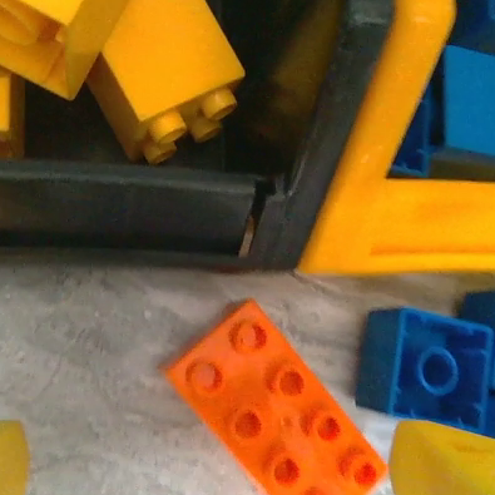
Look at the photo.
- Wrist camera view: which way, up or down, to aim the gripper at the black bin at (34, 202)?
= up
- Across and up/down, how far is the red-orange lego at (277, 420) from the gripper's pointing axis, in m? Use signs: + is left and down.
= [-0.019, 0.023]
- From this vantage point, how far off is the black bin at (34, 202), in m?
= 0.107
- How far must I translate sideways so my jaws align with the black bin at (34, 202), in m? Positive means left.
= 0.038
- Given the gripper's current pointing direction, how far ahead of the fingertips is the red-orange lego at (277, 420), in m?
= 0.033
